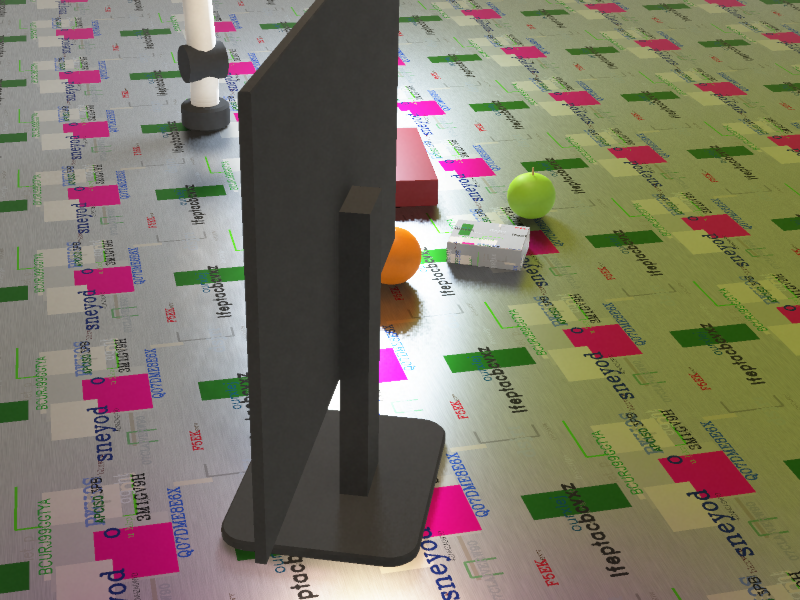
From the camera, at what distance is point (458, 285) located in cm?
157.4

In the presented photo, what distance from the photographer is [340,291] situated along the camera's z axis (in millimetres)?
1092

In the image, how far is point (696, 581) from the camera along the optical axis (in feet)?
3.612

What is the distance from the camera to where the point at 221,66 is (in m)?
1.986

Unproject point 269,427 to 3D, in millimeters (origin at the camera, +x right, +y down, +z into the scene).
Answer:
(-86, 84, 889)

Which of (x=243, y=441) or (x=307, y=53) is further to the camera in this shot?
(x=243, y=441)

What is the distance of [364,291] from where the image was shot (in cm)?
108.8

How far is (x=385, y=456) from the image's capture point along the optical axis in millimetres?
1237

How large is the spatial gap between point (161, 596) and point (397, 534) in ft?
0.661

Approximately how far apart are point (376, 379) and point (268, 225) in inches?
14.16

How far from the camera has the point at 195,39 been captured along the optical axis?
1968 millimetres

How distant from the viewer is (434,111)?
2.117 m

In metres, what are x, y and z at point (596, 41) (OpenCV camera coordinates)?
(0.362, -0.476, 2.479)

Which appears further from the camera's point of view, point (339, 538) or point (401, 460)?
point (401, 460)

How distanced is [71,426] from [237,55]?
120.4cm

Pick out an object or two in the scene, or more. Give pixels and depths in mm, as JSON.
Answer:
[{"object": "box", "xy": [488, 245], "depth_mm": 1609}]

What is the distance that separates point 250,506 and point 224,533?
0.136 feet

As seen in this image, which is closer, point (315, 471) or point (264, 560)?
point (264, 560)
